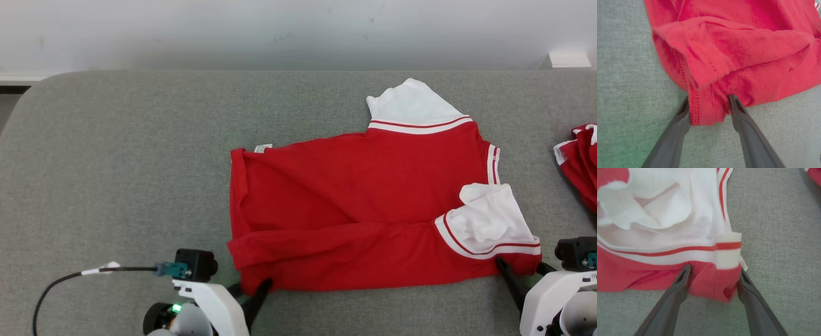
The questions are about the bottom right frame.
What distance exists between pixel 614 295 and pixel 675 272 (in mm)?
61

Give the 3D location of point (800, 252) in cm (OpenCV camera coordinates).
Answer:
(8.7, 0.1, 10.2)

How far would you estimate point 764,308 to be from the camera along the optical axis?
64 millimetres

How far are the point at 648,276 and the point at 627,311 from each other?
36 millimetres

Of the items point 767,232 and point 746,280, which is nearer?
point 746,280

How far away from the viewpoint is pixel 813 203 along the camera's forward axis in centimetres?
11.6

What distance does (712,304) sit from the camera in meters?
0.097

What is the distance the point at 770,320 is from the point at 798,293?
58 millimetres

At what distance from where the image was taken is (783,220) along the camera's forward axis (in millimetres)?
112

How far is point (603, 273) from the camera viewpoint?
107 mm

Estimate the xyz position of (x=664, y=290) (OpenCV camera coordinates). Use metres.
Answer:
(-0.038, 0.034, 0.101)

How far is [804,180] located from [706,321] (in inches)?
7.44

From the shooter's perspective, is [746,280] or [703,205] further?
[703,205]

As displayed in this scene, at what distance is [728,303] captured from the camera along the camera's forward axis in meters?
0.096

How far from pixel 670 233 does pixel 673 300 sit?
0.063 metres

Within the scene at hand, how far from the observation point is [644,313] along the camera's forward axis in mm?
100

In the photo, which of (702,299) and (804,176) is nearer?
(702,299)

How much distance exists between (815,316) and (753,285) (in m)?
0.067

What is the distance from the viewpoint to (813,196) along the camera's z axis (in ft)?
0.387

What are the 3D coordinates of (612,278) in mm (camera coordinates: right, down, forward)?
(-88, 24, 105)

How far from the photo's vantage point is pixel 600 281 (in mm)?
105
